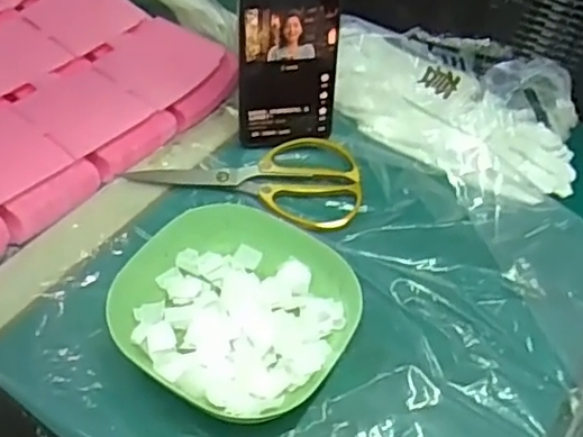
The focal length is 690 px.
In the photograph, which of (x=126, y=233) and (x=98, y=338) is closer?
(x=98, y=338)

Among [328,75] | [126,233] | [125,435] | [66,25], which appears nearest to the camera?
[125,435]

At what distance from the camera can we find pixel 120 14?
0.639 m

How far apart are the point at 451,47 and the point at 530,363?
0.951 ft

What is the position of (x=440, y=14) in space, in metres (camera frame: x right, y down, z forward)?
(0.135, -0.186, 0.640)

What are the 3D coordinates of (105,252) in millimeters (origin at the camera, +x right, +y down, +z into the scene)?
(-132, 24, 483)

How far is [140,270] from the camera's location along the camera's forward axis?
1.496 ft

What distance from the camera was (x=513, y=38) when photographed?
24.78 inches

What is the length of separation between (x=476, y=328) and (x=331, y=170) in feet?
0.550

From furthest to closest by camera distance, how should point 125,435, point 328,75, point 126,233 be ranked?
1. point 328,75
2. point 126,233
3. point 125,435

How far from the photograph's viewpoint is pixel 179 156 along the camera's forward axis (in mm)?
554

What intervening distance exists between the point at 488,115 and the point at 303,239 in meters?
0.201

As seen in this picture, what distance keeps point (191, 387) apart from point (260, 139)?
233 millimetres

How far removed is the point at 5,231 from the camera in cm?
47.1

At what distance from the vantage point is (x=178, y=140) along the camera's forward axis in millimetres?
568

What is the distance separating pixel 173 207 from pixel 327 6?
7.59 inches

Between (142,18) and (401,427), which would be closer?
(401,427)

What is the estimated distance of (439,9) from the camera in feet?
2.094

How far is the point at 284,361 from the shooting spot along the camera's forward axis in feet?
1.398

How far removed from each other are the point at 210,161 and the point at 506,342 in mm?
255

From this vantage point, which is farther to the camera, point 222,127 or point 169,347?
point 222,127

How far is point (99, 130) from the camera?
1.739ft

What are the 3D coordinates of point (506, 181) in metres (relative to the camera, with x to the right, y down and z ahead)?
(0.161, -0.028, 0.536)
